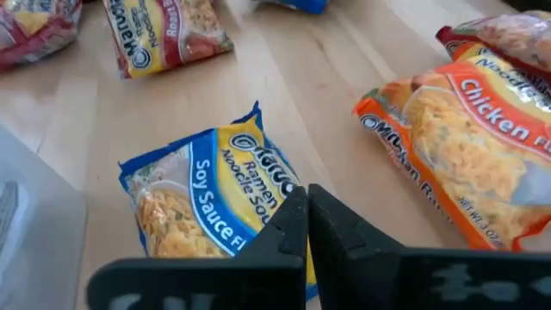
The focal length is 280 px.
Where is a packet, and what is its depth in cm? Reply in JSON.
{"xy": [209, 185], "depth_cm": 17.3}
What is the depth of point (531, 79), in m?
0.170
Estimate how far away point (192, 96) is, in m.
0.269
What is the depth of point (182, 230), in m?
0.158
